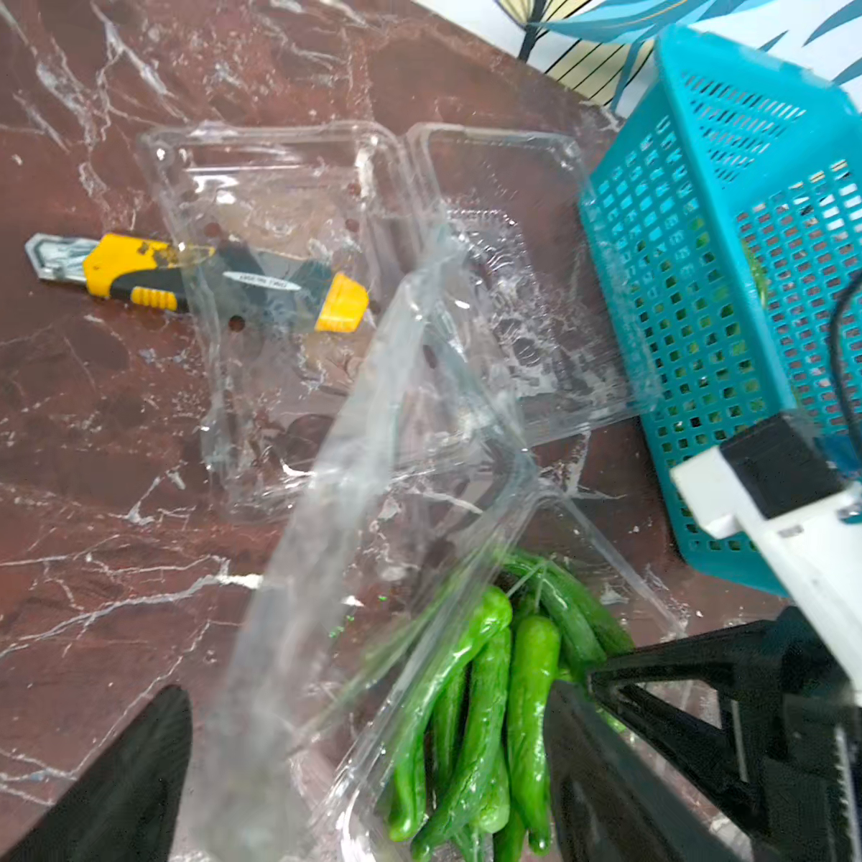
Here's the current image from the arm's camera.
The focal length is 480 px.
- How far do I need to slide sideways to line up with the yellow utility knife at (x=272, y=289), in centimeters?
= left by 4.6
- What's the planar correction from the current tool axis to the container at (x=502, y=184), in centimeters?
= right by 10.3 / up by 7.9
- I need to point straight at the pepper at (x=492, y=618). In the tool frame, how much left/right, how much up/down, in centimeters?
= right by 6.3 / down by 9.6
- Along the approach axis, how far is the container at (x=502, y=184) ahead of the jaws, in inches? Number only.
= 13.2
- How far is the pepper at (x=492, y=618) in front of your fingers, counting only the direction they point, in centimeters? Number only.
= 11.0
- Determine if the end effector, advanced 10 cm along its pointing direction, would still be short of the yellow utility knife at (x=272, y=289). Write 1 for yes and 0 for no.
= 1
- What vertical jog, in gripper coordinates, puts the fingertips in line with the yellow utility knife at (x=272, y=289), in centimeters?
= up by 3.8
